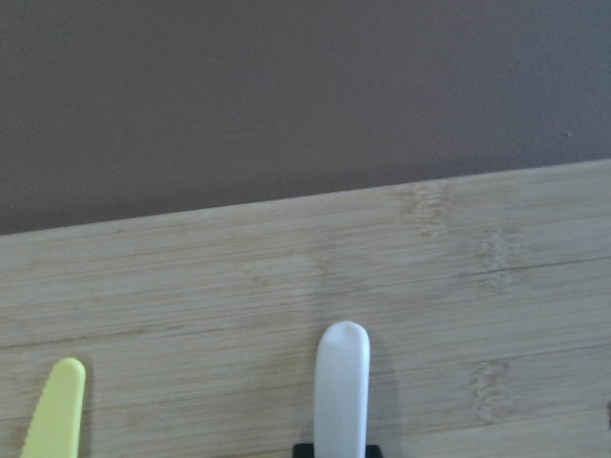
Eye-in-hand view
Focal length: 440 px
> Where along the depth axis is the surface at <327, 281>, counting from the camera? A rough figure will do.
15 centimeters
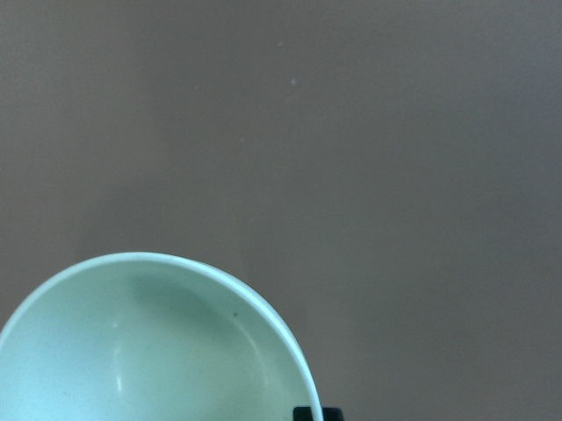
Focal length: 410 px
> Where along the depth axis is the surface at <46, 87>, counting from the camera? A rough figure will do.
27 centimeters
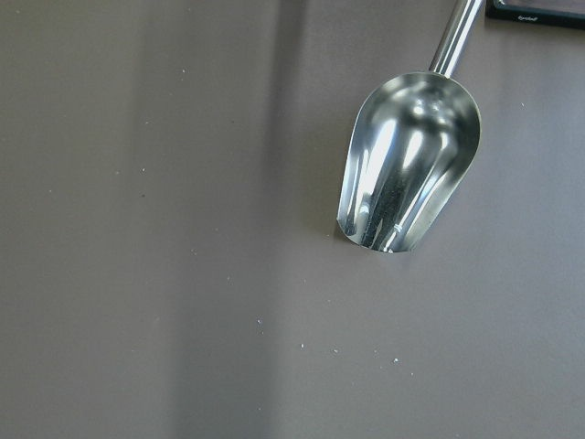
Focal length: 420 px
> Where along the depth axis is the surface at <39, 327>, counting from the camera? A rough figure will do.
38 centimeters
